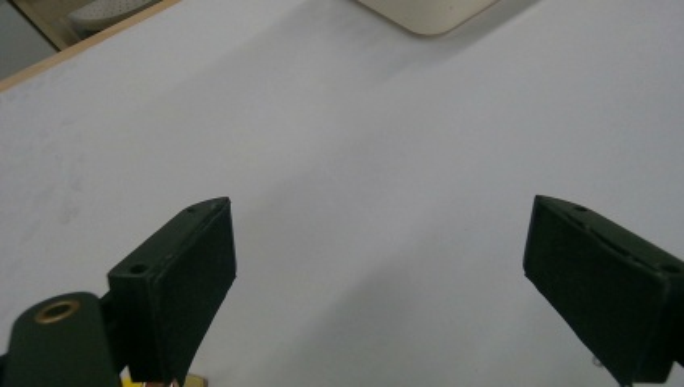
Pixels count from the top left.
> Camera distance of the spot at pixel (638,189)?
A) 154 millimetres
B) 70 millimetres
A) 154 millimetres
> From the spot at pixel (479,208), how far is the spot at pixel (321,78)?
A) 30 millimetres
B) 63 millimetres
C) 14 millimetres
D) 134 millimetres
D) 134 millimetres
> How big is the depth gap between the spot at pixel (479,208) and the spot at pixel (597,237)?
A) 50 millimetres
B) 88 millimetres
B) 88 millimetres
